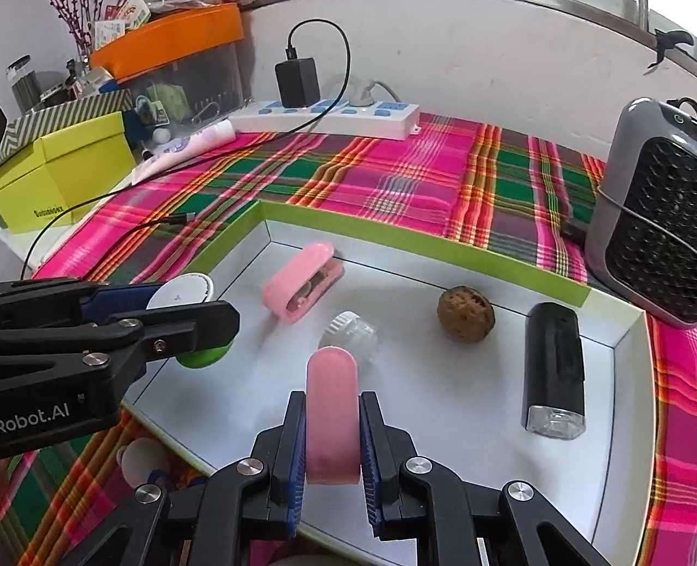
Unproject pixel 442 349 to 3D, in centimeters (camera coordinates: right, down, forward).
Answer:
(4.7, 3.2, 16.0)

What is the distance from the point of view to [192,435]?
0.442 feet

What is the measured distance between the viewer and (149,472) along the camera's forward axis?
10.6 centimetres

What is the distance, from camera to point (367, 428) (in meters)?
0.09

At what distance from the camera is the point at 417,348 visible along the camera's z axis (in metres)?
0.16

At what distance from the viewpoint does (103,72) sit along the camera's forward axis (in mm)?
373

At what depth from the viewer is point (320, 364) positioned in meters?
0.11

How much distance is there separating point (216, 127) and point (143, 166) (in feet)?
0.36

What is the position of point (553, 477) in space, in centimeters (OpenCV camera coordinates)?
(9.3, 8.2, 10.8)

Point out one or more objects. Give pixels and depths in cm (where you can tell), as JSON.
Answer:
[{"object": "brown wrinkled walnut", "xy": [466, 313], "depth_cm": 14.6}, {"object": "grey mesh-fronted heater", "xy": [674, 214]}, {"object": "pink oblong plastic case", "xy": [302, 281], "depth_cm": 16.9}]

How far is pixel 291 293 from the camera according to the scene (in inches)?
6.55

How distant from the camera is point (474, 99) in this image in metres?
0.43

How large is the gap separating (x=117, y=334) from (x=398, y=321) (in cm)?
13.3

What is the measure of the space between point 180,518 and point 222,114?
613 mm

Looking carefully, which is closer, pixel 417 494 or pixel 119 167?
pixel 417 494

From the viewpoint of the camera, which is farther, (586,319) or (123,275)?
(123,275)

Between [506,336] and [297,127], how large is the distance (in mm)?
347

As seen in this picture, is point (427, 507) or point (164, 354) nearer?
point (427, 507)
